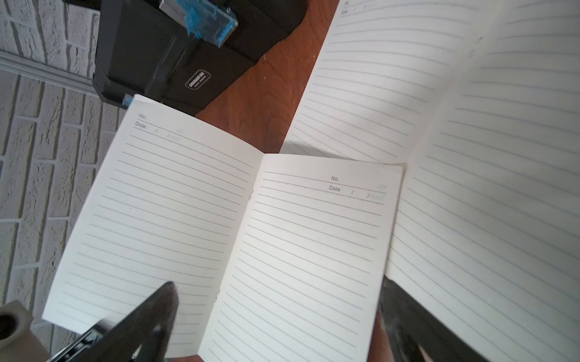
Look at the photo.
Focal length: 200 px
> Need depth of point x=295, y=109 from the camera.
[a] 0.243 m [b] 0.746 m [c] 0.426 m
a
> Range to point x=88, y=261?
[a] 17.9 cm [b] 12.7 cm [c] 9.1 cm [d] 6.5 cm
a
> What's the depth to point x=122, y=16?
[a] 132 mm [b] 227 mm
b
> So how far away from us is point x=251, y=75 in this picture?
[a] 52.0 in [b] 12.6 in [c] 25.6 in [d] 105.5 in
b
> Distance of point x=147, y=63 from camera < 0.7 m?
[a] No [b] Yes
b
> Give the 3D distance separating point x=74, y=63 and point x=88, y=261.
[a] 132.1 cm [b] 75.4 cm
b
